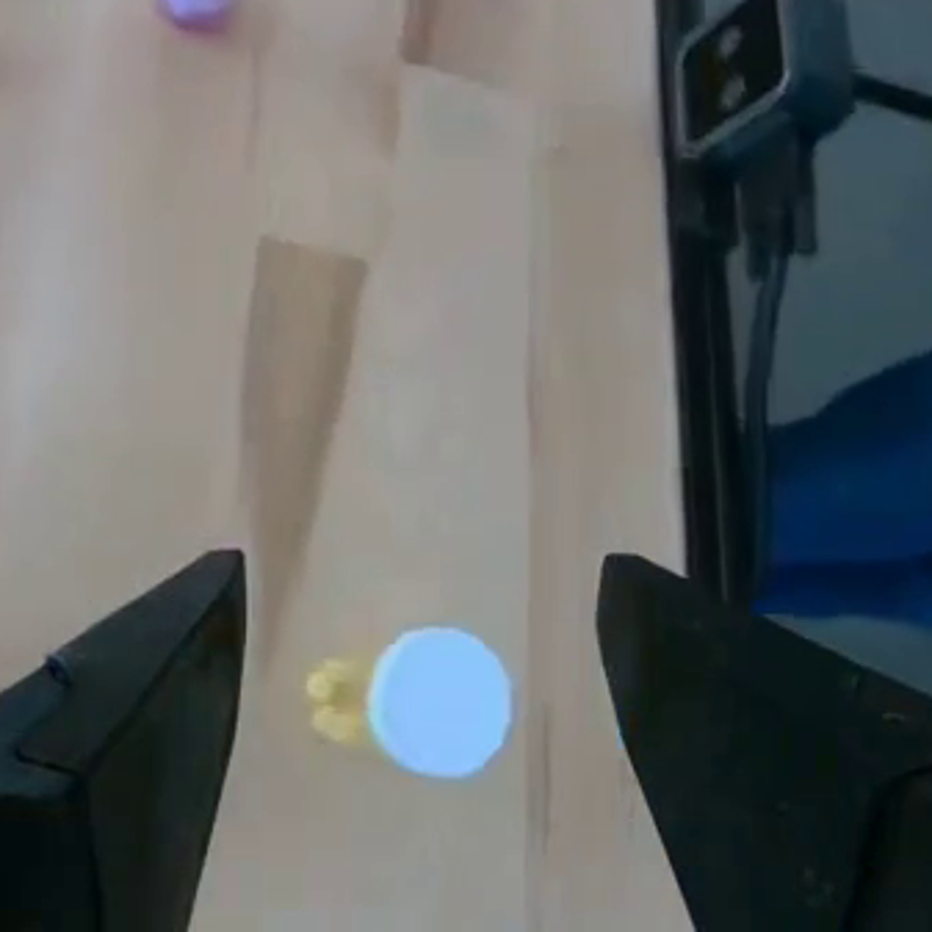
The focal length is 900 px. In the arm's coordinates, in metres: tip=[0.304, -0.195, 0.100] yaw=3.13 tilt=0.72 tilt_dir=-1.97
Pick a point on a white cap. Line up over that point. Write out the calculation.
White cap: at (418, 703)
Where the gripper would land: (248, 662)
Error right in the picture ~ 0.018 m
Error up in the picture ~ -0.011 m
Picture right, in the arm's axes = (cos(yaw), sin(yaw)) = (cos(3.13), sin(3.13)) = (-1.000, 0.012)
Picture up, in the arm's axes = (-sin(yaw), cos(yaw)) = (-0.012, -1.000)
Move = error right * picture right + error up * picture up = 0.018 * (-1.000, 0.012) + (-0.011) * (-0.012, -1.000) = (-0.018, 0.011) m
Goal = tip + move = (0.304, -0.195) + (-0.018, 0.011) = (0.286, -0.184) m
Length of the move = sqrt((-0.018)**2 + 0.011**2) = 0.021 m
Lined up before moving (within 0.02 m)? 0.021 >= 0.02, so no
